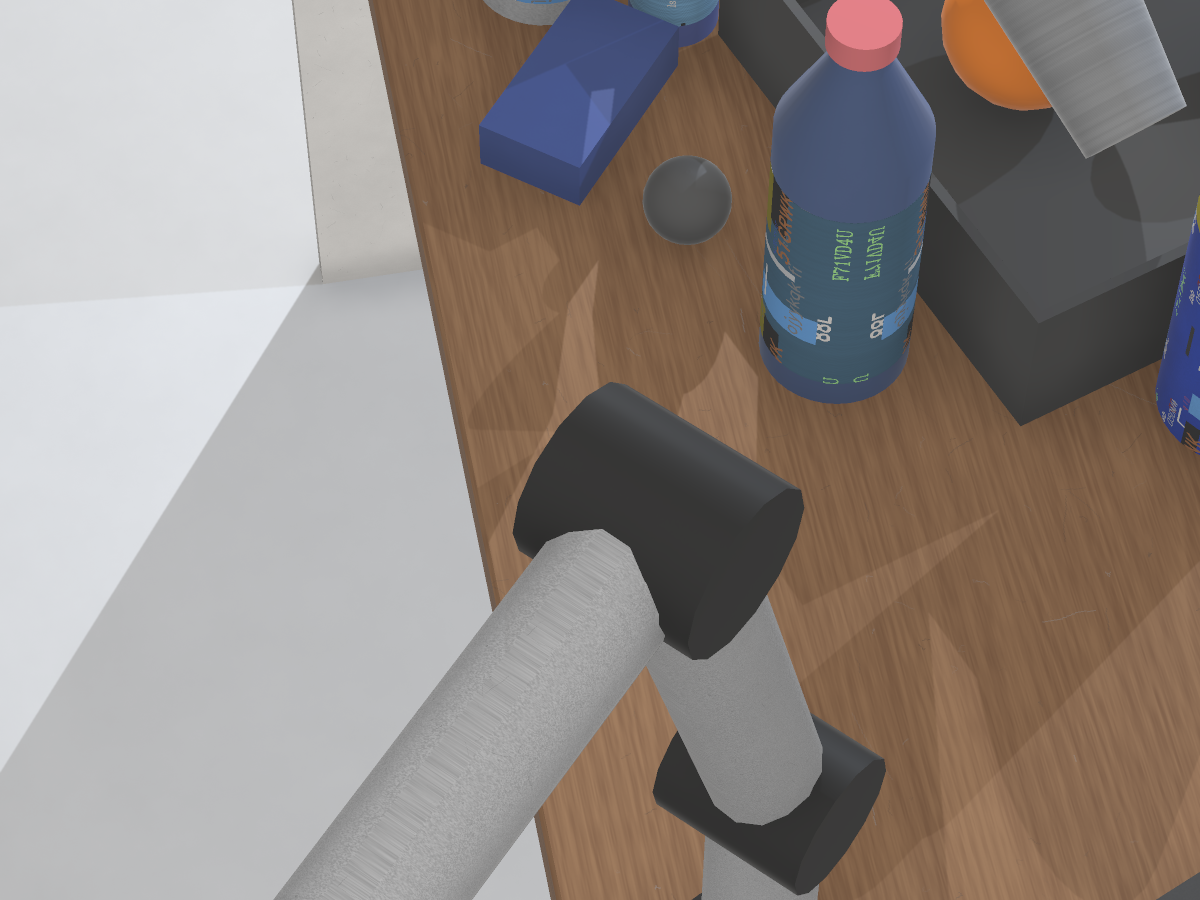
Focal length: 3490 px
> how much further back is the point at (x=393, y=730) compared to the ball at (x=687, y=200)
Use feet. Leave out the unit.
2.7
> how much further back is the point at (x=1076, y=186) compared to the point at (x=796, y=885)
Use feet. Leave out the unit.
1.3
> Give the depth of the point at (x=833, y=890) relative to the camera. Use feet. Leave out the unit.
4.6
